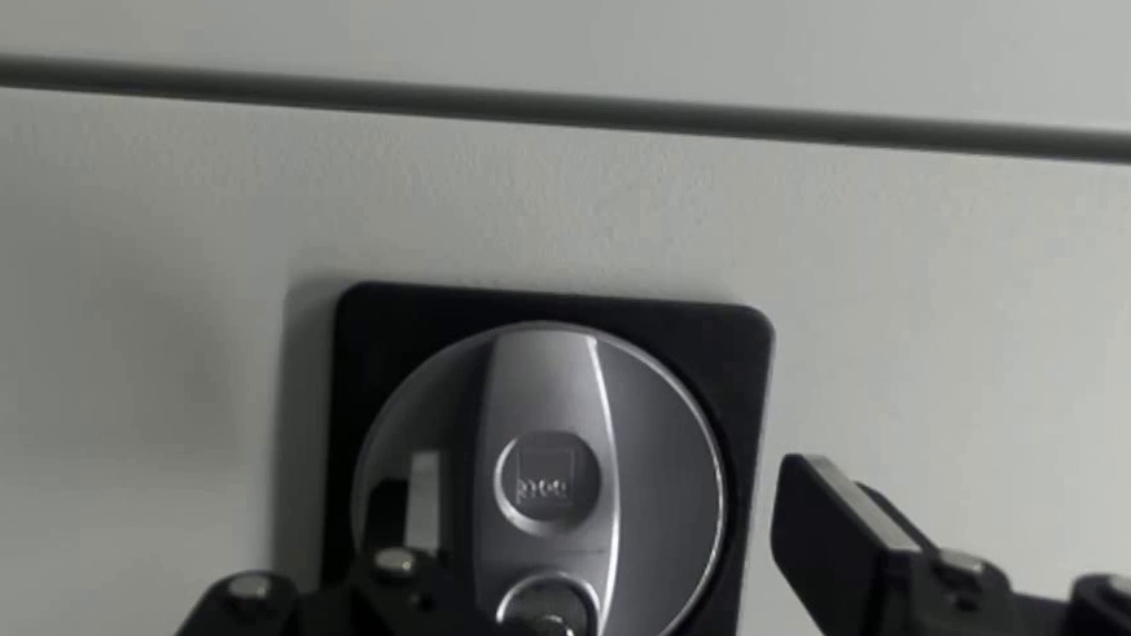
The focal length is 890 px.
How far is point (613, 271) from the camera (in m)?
0.18
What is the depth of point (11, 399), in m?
0.18
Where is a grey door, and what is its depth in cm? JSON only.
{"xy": [985, 301], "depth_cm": 18.1}
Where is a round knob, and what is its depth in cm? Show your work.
Position in the image: (547, 477)
Opposite edges: (397, 388), (713, 570)
Size in the image = sqrt((713 - 397)^2 + (570 - 388)^2) = 365 px
True size: about 7.3 cm
Depth = focal length * true size / size in the image = 890 * 7.3 / 365 = 17.8 cm
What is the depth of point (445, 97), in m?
0.18
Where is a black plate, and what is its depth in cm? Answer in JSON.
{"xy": [727, 347], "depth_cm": 17.4}
